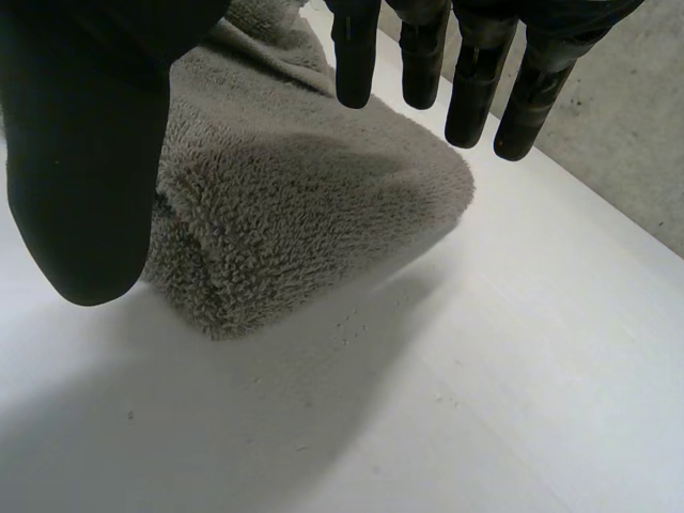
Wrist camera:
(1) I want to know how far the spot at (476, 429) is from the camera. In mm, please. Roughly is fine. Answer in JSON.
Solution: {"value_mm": 162}
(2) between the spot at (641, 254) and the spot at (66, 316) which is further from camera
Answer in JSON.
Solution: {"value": "spot at (641, 254)"}
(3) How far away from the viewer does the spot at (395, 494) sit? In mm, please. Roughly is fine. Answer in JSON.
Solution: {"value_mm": 128}
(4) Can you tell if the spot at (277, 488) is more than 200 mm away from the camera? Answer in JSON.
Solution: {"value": false}
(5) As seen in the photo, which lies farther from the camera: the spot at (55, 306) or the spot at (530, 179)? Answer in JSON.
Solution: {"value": "spot at (530, 179)"}
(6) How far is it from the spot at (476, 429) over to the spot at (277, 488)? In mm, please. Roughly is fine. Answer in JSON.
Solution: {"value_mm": 86}
